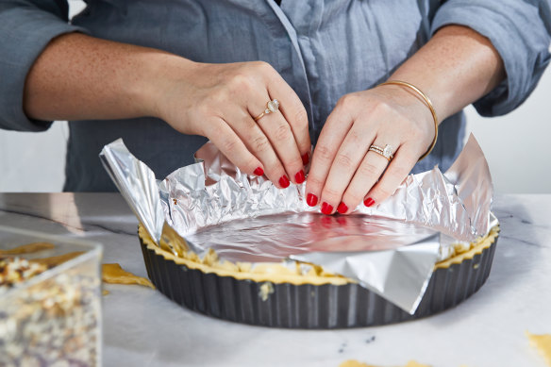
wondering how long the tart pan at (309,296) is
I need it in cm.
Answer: 20.6 centimetres
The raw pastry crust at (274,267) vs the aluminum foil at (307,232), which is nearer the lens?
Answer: the raw pastry crust
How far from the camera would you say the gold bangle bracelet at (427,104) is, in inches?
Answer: 27.4 inches
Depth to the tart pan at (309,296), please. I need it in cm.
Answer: 52.8 centimetres
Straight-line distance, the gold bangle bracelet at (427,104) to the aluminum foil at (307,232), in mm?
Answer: 152 millimetres
